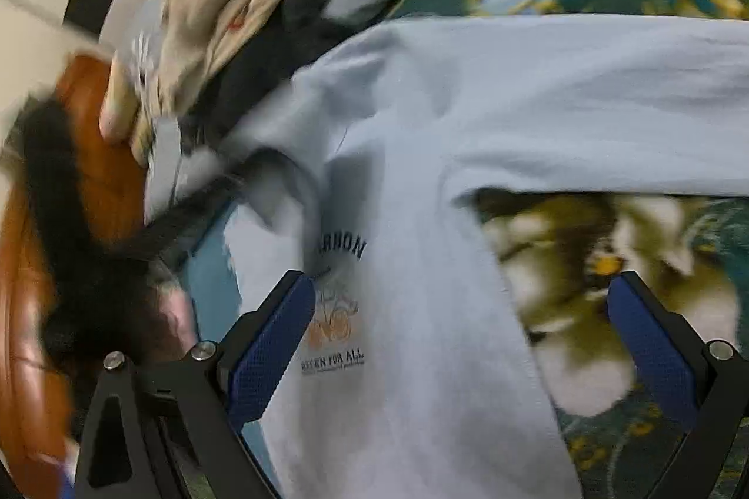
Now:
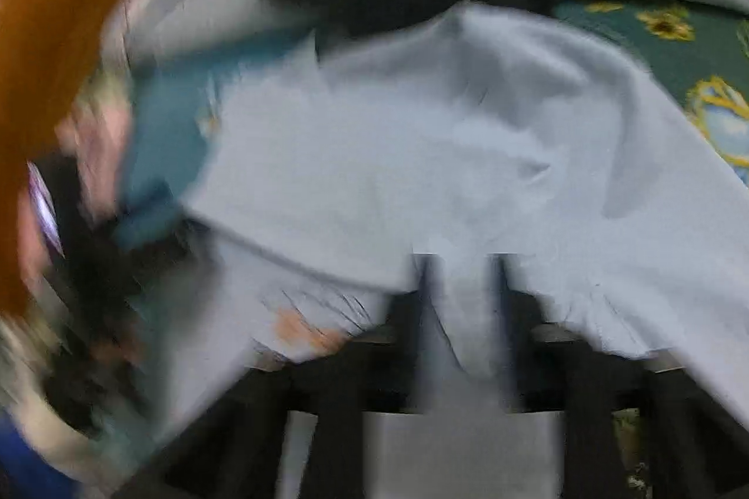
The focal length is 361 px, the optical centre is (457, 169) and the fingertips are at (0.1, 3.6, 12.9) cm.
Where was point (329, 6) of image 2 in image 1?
[243, 126]
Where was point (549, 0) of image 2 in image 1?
[349, 32]
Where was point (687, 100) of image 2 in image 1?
[464, 9]
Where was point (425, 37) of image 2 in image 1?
[296, 106]
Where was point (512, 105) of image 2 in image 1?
[357, 103]
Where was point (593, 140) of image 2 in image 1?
[405, 81]
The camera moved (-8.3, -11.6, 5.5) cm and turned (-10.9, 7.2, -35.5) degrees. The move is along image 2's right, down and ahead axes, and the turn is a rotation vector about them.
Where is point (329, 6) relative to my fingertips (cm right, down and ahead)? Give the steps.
In image 1: (243, 126)
Lens distortion: too large to triangulate
Depth ≈ 22.6 cm
Right of the camera ≈ -9.1 cm
Down from the camera ≈ -11.6 cm
Offset = (right, down, depth) - fingertips = (-9.1, -11.6, 22.6) - (0.1, 3.6, 12.9) = (-9.2, -15.2, 9.7) cm
Is that point where the fingertips would close? no
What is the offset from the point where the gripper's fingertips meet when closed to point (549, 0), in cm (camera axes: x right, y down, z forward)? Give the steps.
In image 1: (349, 32)
Lens distortion: too large to triangulate
Depth ≈ 20.3 cm
Right of the camera ≈ 5.7 cm
Down from the camera ≈ -10.6 cm
Offset = (right, down, depth) - fingertips = (5.7, -10.6, 20.3) - (0.1, 3.6, 12.9) = (5.6, -14.2, 7.4) cm
Is that point where the fingertips would close? no
